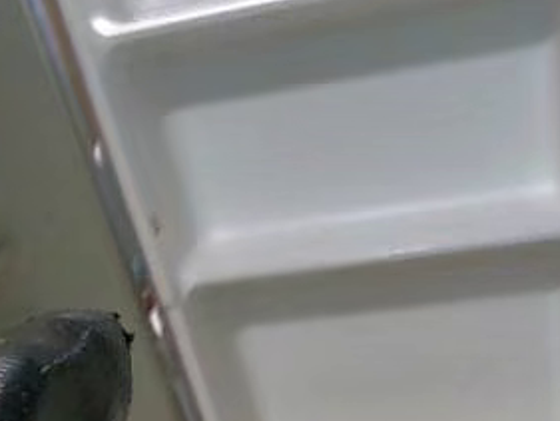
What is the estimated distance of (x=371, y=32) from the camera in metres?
0.599

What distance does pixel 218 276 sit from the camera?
2.239ft

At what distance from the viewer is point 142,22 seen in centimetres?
62.8

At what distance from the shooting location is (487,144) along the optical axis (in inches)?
24.24

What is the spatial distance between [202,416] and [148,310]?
4.93 inches

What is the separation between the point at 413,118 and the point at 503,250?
123 millimetres

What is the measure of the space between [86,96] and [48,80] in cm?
4.4

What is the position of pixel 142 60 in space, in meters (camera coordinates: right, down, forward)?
(-0.105, -0.113, 0.648)

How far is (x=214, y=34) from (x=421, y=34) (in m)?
0.153

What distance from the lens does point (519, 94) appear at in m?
0.597

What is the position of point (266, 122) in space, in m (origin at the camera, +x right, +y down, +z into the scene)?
(-0.011, -0.067, 0.649)

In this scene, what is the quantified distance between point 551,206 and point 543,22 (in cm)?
13.5

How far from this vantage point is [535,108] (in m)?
0.598

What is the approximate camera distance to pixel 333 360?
72.0 centimetres

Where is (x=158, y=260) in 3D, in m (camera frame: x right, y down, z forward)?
(-0.102, 0.043, 0.687)

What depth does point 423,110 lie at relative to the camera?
24.29 inches

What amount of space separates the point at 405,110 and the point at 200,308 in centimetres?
24.6

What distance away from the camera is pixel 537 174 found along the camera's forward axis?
24.23 inches
